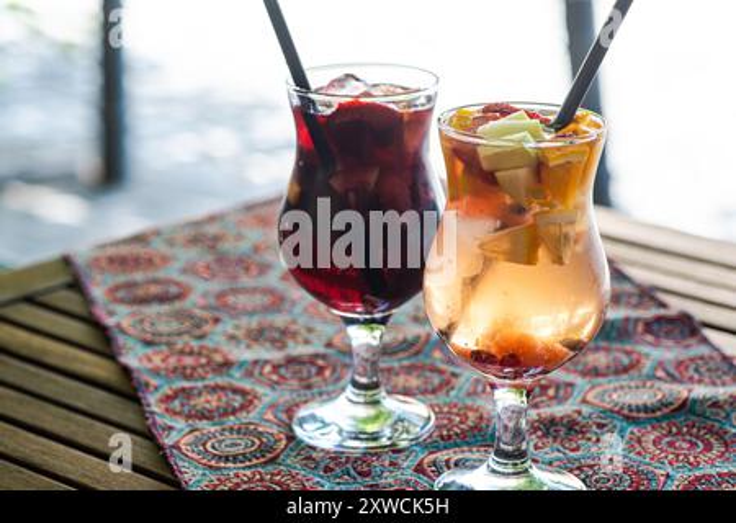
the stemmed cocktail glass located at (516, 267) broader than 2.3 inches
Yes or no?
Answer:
Yes
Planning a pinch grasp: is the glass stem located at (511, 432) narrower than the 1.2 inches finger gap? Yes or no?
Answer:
Yes
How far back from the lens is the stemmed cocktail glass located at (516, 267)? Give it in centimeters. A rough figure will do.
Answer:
The stemmed cocktail glass located at (516, 267) has a depth from the camera of 93 centimeters.
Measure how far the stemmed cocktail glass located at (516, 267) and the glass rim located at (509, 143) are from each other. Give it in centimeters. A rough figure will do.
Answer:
A straight line from the stemmed cocktail glass located at (516, 267) to the glass rim located at (509, 143) would be 6 centimeters long.
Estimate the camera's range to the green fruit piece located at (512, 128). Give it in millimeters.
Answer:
The distance between the lens and the green fruit piece located at (512, 128) is 933 millimeters.
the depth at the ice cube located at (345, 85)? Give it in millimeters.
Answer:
The distance between the lens and the ice cube located at (345, 85) is 1049 millimeters.
